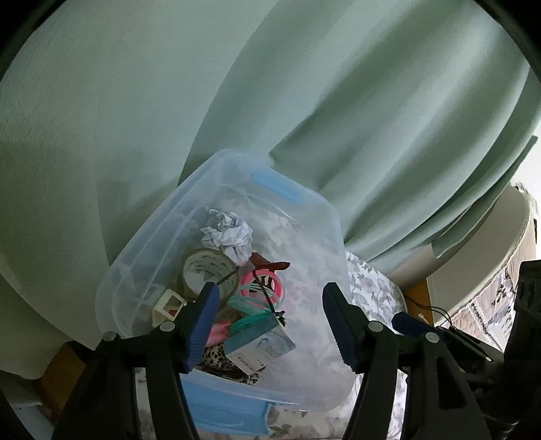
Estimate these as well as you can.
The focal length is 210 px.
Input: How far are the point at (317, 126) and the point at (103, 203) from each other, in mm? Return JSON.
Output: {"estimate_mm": 383}
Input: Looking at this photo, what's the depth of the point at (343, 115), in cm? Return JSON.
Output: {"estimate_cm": 33.2}
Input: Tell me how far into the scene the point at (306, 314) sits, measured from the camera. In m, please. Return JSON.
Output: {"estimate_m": 0.364}
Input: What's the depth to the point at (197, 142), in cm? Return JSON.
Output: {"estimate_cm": 32.8}
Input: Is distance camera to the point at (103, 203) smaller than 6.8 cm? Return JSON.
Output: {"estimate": false}
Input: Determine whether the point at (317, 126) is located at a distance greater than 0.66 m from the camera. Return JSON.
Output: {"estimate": false}
